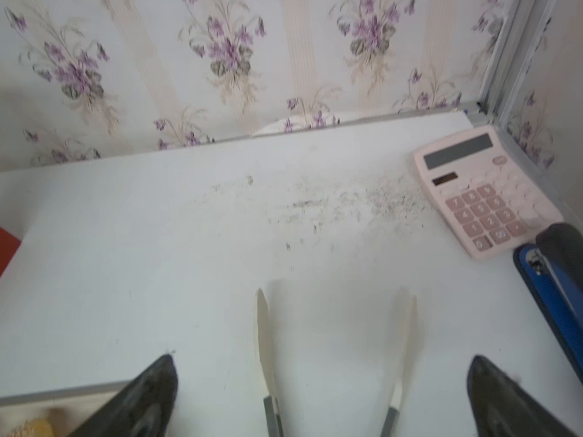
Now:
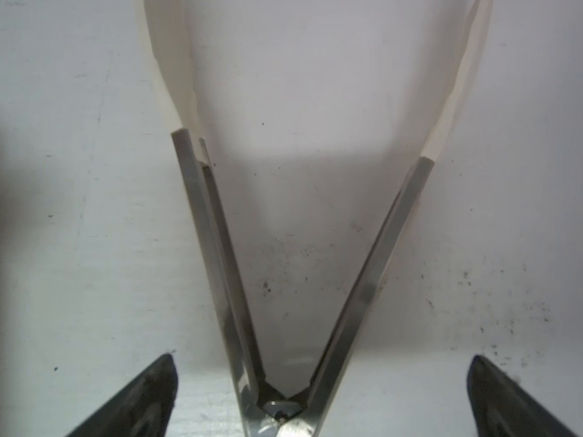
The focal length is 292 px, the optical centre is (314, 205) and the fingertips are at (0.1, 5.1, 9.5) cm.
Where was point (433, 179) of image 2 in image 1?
[401, 423]
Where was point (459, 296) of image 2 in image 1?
out of view
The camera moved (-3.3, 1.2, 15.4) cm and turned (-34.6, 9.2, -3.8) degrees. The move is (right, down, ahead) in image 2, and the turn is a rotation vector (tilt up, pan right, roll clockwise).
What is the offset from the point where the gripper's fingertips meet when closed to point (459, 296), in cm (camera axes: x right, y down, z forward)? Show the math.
In image 1: out of view, so can't triangulate
Depth ≈ 14.1 cm
Right of the camera ≈ 7.0 cm
Down from the camera ≈ 4.1 cm
From the fingertips = (right, down, depth) − fingertips = (7.0, 4.1, 14.1) − (0.1, 5.1, 9.5) = (6.9, -1.0, 4.6) cm
Would the fingertips close on that exact spot? no
